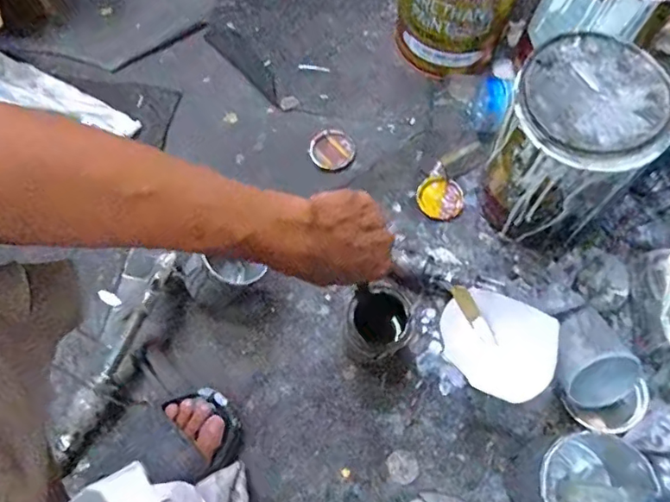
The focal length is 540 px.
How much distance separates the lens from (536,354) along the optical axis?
0.552 m

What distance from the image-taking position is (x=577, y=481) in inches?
21.53

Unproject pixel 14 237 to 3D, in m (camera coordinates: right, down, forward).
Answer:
(-0.176, -0.007, 0.296)

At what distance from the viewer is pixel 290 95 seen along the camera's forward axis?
0.815m

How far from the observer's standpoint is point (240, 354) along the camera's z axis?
0.680 meters

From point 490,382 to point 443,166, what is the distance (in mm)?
325

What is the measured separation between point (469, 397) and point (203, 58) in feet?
2.082

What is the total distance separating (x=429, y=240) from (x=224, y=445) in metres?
0.364

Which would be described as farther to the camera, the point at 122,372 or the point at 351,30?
the point at 351,30

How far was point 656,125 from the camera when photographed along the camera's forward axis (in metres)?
0.533

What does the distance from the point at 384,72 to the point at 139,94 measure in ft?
1.217

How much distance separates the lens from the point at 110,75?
0.821 metres

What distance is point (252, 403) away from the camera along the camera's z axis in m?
0.652

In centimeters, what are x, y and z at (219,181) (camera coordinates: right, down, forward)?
(-7.0, -4.2, 32.8)

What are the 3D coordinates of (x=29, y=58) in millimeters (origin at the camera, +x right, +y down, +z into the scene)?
(-479, -303, 845)

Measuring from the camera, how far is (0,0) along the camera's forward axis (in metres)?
0.857

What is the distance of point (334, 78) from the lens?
32.39 inches

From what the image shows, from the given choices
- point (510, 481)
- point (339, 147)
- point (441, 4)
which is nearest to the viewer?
point (510, 481)

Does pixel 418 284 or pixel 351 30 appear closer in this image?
pixel 418 284

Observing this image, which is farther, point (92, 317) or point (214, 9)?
point (214, 9)

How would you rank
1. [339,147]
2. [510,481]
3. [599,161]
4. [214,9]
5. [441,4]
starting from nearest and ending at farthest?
[599,161], [510,481], [441,4], [339,147], [214,9]

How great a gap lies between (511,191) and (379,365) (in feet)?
0.855

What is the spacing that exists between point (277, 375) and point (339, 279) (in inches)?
11.30
